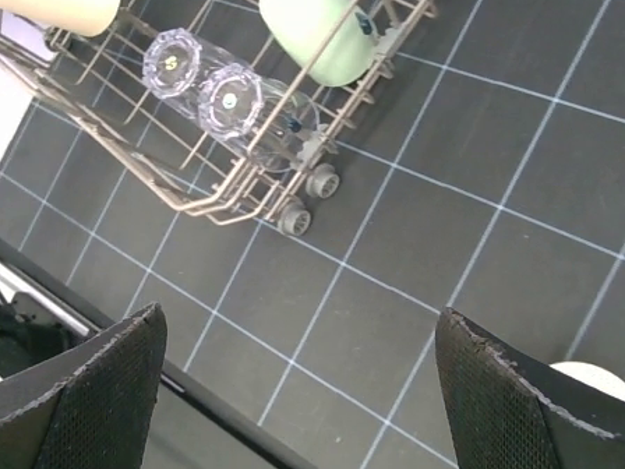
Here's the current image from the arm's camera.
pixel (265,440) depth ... 53.0 cm
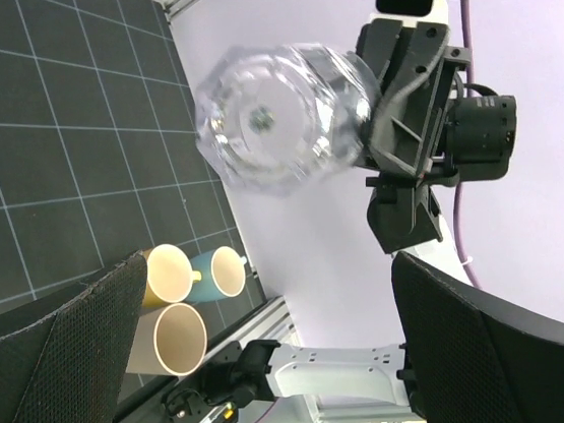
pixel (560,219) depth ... 67.3 cm
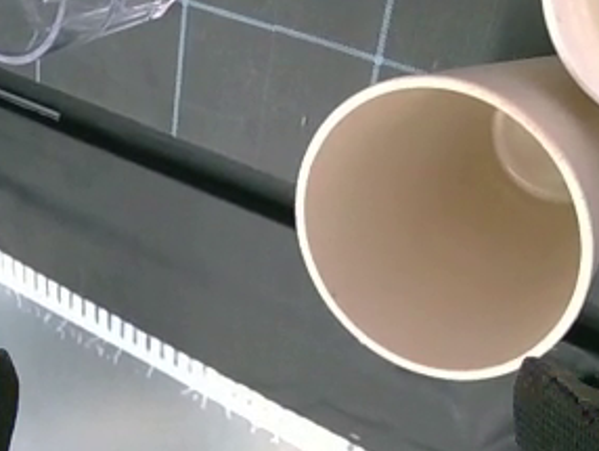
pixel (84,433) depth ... 56.7 cm
